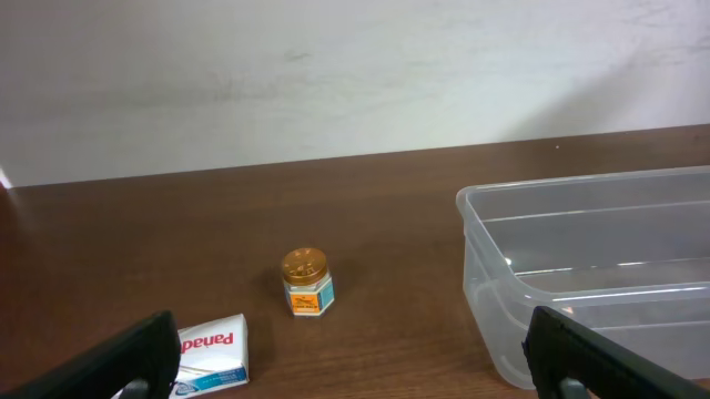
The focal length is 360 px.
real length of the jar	59 mm
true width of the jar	39 mm
